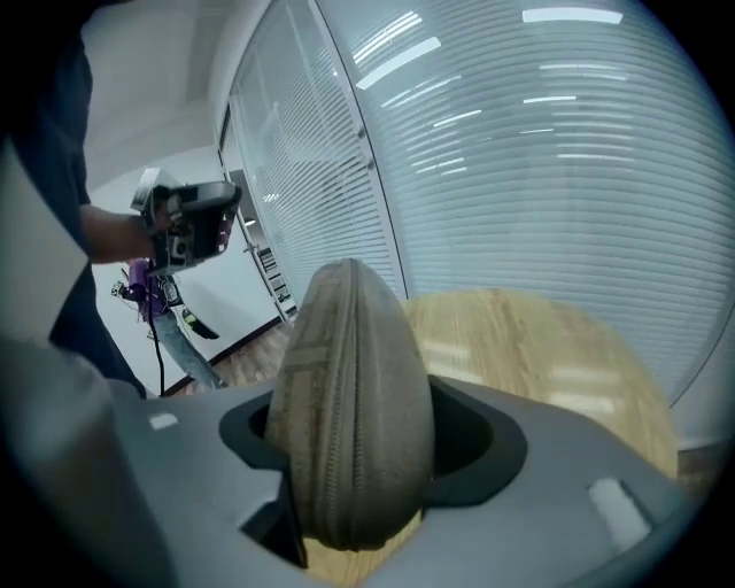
> How far is the spot at pixel (279, 281) from me, looking through this camera?
2.449 m
> Estimate the camera's range to the spot at pixel (360, 215).
0.588 m
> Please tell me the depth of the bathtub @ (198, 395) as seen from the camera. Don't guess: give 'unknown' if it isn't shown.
unknown
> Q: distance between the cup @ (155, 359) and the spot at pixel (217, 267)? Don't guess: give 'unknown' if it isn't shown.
unknown
